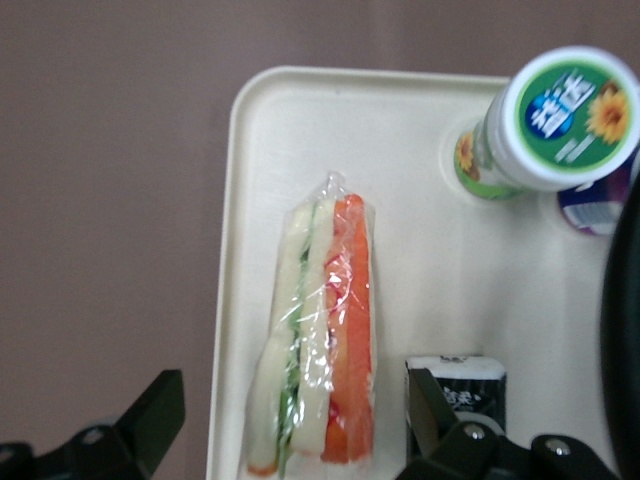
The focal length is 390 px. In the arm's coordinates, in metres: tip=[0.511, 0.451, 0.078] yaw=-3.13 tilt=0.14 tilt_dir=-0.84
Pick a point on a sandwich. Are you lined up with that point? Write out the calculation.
Sandwich: at (317, 335)
Where the gripper would land: (300, 372)
Gap right in the picture ~ 0.006 m
Gap up in the picture ~ 0.012 m
Picture right, in the arm's axes = (cos(yaw), sin(yaw)) = (cos(-3.13), sin(-3.13)) = (-1.000, -0.012)
Picture up, in the arm's axes = (-sin(yaw), cos(yaw)) = (0.012, -1.000)
Move = gap right * picture right + gap up * picture up = 0.006 * (-1.000, -0.012) + 0.012 * (0.012, -1.000) = (-0.006, -0.012) m
New position = tip + move = (0.511, 0.451) + (-0.006, -0.012) = (0.505, 0.439) m
Distance to move = sqrt((-0.006)**2 + (-0.012)**2) = 0.013 m
Lined up (within 0.02 m)? 0.013 < 0.02, so yes
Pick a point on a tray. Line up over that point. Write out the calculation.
Tray: at (250, 201)
Where the gripper would land: (300, 372)
Gap right in the picture ~ -0.044 m
Gap up in the picture ~ 0.077 m
Picture right, in the arm's axes = (cos(yaw), sin(yaw)) = (cos(-3.13), sin(-3.13)) = (-1.000, -0.012)
Picture up, in the arm's axes = (-sin(yaw), cos(yaw)) = (0.012, -1.000)
Move = gap right * picture right + gap up * picture up = -0.044 * (-1.000, -0.012) + 0.077 * (0.012, -1.000) = (0.045, -0.076) m
New position = tip + move = (0.511, 0.451) + (0.045, -0.076) = (0.556, 0.375) m
Distance to move = sqrt(0.045**2 + (-0.076)**2) = 0.088 m
Lined up to begin with (within 0.02 m)? 0.088 >= 0.02, so no
